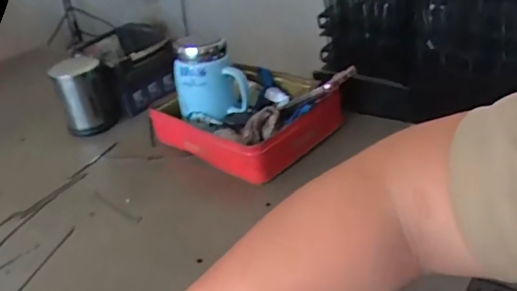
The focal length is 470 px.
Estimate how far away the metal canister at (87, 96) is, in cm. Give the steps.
Opposite edges: (71, 57), (101, 132)
Actual span ≈ 13.6 cm
Apparent span = √((101 − 71)² + (132 − 57)²) = 81 px
Distance from the camera = focal length × actual span ÷ apparent span = 470 × 13.6 ÷ 81 = 78.9 cm
